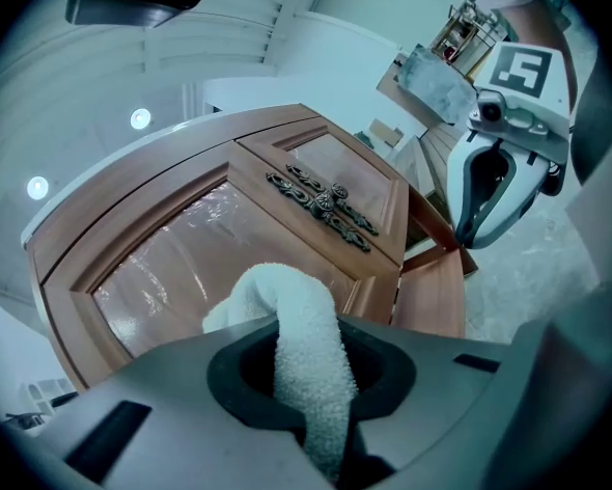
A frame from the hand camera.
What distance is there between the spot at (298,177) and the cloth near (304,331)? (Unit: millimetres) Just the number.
169

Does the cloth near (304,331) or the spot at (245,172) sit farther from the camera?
spot at (245,172)

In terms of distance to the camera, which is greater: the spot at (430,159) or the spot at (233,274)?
spot at (430,159)

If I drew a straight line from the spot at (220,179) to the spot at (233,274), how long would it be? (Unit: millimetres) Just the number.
105

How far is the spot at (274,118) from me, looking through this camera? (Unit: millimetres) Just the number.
240

